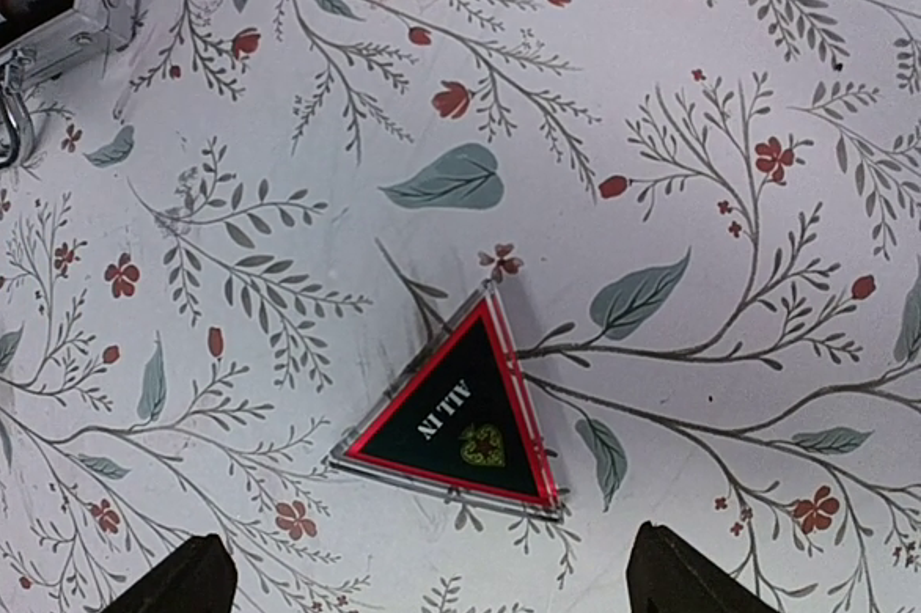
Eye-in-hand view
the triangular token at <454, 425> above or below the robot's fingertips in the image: above
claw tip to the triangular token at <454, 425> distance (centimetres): 5.3
